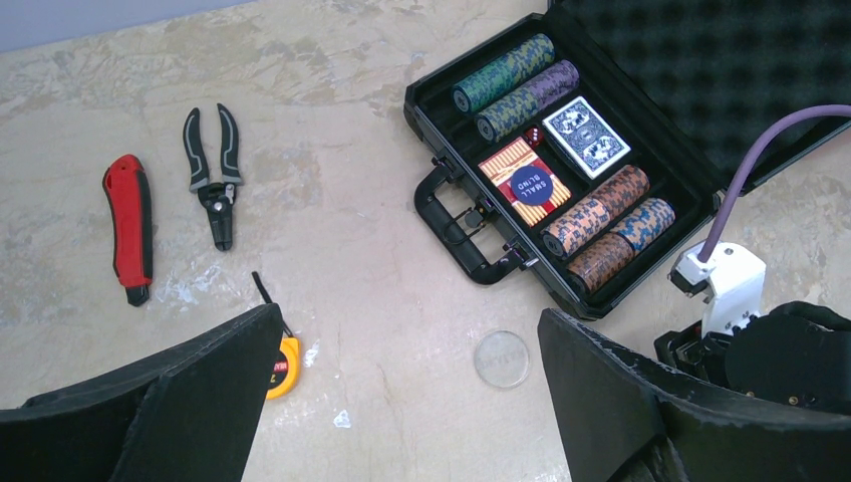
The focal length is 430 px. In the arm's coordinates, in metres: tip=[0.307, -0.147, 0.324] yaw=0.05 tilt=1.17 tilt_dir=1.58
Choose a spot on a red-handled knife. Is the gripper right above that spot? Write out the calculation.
Red-handled knife: at (125, 181)
Going straight down, the gripper lands at: (398, 366)
Error right in the picture ≈ -0.291 m
Error up in the picture ≈ 0.182 m
Picture right, in the arm's axes = (cos(yaw), sin(yaw)) = (cos(0.05), sin(0.05)) = (0.999, 0.050)
Picture up, in the arm's axes = (-sin(yaw), cos(yaw)) = (-0.050, 0.999)
Move = error right × picture right + error up × picture up = -0.291 × (0.999, 0.050) + 0.182 × (-0.050, 0.999) = (-0.300, 0.167) m
Goal = tip + move = (0.307, -0.147) + (-0.300, 0.167) = (0.007, 0.020) m
Length of the move = √((-0.300)² + 0.167²) = 0.343 m
Lined up (within 0.02 m)? 0.343 ≥ 0.02, so no
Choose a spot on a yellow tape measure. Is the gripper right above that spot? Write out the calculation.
Yellow tape measure: at (288, 369)
Going straight down, the gripper lands at: (398, 366)
Error right in the picture ≈ -0.105 m
Error up in the picture ≈ -0.005 m
Picture right, in the arm's axes = (cos(yaw), sin(yaw)) = (cos(0.05), sin(0.05)) = (0.999, 0.050)
Picture up, in the arm's axes = (-sin(yaw), cos(yaw)) = (-0.050, 0.999)
Move = error right × picture right + error up × picture up = -0.105 × (0.999, 0.050) + (-0.005) × (-0.050, 0.999) = (-0.105, -0.010) m
Goal = tip + move = (0.307, -0.147) + (-0.105, -0.010) = (0.202, -0.157) m
Length of the move = √((-0.105)² + (-0.010)²) = 0.105 m
Lined up (within 0.02 m)? 0.105 ≥ 0.02, so no
